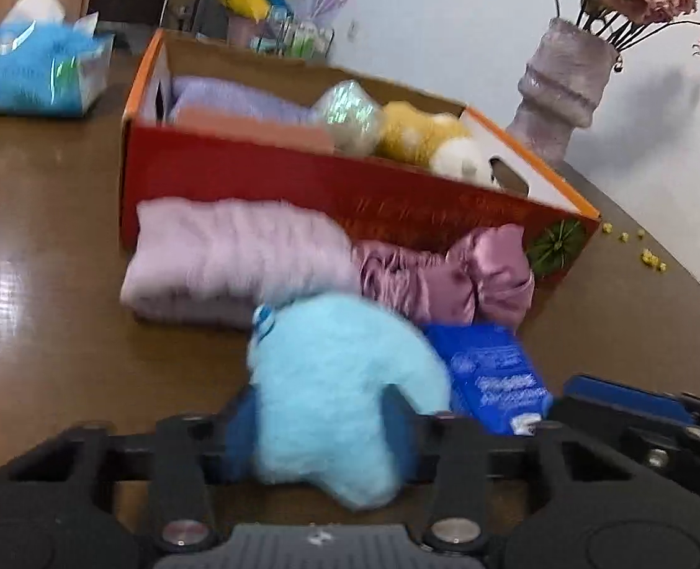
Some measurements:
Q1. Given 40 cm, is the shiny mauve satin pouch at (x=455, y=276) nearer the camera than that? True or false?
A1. true

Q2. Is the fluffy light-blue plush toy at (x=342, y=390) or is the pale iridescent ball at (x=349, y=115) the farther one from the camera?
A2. pale iridescent ball

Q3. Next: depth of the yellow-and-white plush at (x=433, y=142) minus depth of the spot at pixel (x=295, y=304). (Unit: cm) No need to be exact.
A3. 23

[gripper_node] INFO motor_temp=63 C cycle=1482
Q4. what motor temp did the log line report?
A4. The log line reported a motor temp of 63 C.

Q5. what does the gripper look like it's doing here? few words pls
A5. Grasping a fluffy light-blue plush

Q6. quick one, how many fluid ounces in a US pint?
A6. 16 US fluid ounces

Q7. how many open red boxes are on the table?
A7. There is one open red box on the table.

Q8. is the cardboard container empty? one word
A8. No

